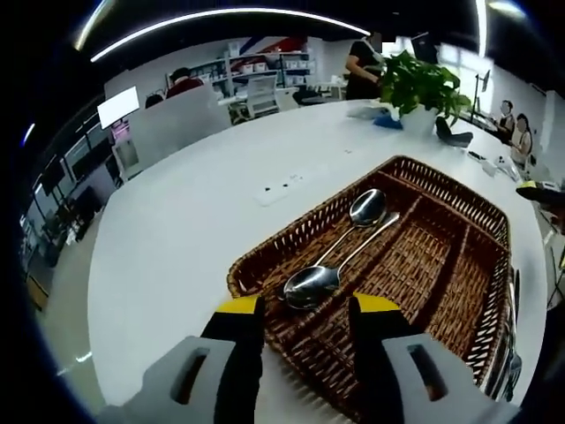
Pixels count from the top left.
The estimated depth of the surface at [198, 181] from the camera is 39.1 cm.
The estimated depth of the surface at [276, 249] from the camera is 18.9 cm.
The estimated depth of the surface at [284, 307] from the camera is 16.7 cm.
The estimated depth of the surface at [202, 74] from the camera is 260.0 cm.
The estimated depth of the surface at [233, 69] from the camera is 284.3 cm.
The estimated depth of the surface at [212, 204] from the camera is 31.6 cm.
